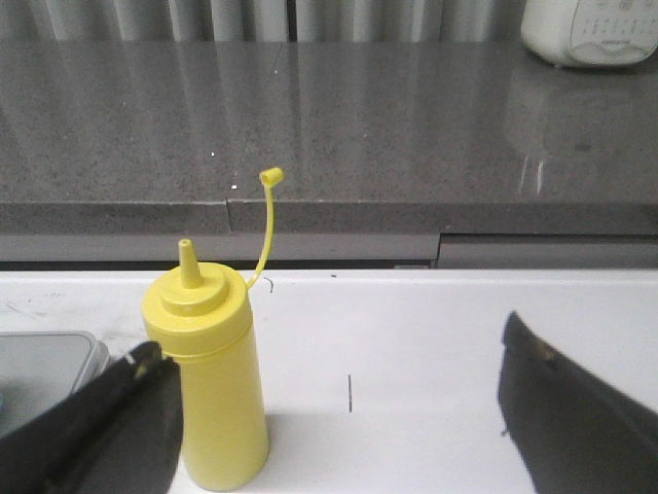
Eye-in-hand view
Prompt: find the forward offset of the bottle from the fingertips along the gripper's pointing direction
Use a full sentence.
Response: The axial distance from the jaws to the bottle is 14.8 centimeters.

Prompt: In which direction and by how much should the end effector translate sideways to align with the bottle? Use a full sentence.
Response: The TCP must translate sideways to align with the bottle, by 7.5 centimeters to the left.

